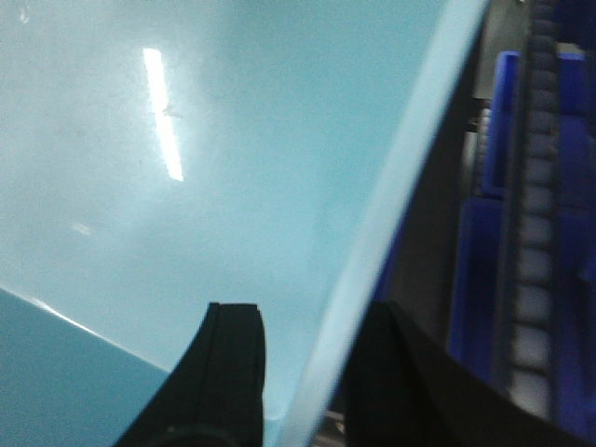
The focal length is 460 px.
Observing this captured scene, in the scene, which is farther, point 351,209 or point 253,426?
point 351,209

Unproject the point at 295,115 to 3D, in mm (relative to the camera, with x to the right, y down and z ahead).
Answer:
(-1, -45, 223)

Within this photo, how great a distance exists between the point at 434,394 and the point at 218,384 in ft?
0.116

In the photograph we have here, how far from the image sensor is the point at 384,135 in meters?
0.225

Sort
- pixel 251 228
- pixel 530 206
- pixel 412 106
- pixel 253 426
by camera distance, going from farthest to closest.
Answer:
1. pixel 530 206
2. pixel 251 228
3. pixel 412 106
4. pixel 253 426

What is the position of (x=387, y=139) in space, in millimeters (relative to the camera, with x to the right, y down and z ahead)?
(44, -34, 225)

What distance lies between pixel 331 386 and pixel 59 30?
0.195 meters

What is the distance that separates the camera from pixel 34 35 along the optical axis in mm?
209

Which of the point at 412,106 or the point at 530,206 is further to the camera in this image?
the point at 530,206

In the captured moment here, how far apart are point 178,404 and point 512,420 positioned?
0.050 m

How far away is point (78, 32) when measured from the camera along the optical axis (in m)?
0.207

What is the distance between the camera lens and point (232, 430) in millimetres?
68

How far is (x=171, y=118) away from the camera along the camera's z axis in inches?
8.32

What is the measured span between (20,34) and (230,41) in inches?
3.68

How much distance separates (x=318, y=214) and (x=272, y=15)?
10.2 centimetres

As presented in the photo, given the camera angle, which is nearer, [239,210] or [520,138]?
[239,210]

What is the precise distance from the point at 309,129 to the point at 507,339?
0.253 m

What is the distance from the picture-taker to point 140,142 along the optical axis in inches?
8.32

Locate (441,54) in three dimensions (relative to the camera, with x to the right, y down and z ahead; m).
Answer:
(0.040, -0.043, 0.129)

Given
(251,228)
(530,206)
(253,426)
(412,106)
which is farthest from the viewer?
(530,206)

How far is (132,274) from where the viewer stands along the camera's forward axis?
0.697 feet

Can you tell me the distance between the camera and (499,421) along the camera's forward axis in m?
0.066

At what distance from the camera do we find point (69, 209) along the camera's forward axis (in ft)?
0.690
